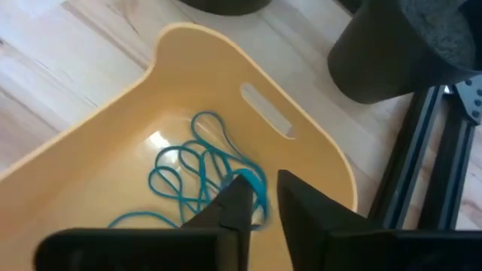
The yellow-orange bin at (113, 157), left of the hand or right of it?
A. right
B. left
B.

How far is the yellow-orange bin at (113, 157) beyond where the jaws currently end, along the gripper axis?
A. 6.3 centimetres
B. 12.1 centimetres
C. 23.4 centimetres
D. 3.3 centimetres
A.

